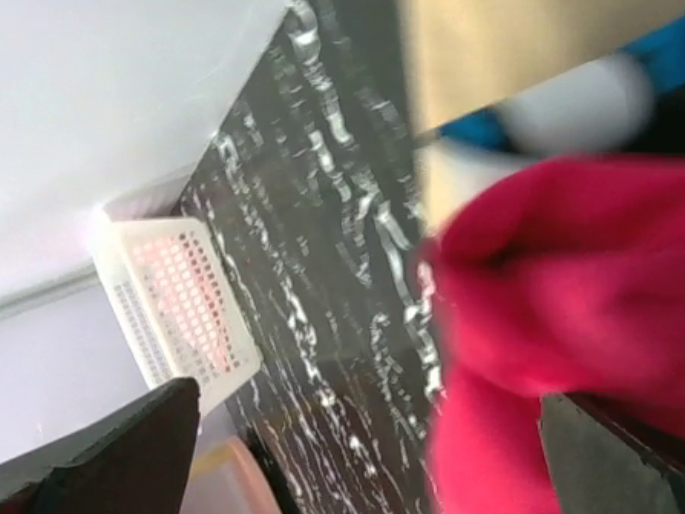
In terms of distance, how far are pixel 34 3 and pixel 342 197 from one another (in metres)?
0.198

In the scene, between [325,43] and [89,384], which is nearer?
[325,43]

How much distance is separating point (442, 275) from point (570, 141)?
0.132ft

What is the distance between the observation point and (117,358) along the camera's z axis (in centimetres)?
101.0

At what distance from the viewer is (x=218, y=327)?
0.687 meters

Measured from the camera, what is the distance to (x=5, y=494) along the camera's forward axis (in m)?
0.076

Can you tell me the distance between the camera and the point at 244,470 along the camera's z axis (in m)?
0.937

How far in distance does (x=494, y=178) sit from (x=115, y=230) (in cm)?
56.9

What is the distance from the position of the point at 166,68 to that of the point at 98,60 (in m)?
0.051

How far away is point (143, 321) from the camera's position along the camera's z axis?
36.95 inches

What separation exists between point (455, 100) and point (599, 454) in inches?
4.51

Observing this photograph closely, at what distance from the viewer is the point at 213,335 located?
2.224ft

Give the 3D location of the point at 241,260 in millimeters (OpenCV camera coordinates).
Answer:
(-107, 4, 650)

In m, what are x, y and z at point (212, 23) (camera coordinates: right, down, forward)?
(-0.075, -0.135, 0.364)

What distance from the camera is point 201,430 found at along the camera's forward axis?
1.039 metres

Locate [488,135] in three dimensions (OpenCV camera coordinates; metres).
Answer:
(0.033, -0.027, 0.137)

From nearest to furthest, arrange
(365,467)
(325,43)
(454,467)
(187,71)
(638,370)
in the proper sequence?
1. (638,370)
2. (454,467)
3. (325,43)
4. (187,71)
5. (365,467)

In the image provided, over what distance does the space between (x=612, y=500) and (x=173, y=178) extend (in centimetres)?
63.7

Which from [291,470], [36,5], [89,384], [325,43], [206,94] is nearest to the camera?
[36,5]

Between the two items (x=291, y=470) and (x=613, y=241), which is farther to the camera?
(x=291, y=470)

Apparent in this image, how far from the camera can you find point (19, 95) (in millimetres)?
353

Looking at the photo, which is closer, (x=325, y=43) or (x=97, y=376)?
(x=325, y=43)

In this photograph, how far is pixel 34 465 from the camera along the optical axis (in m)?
0.090
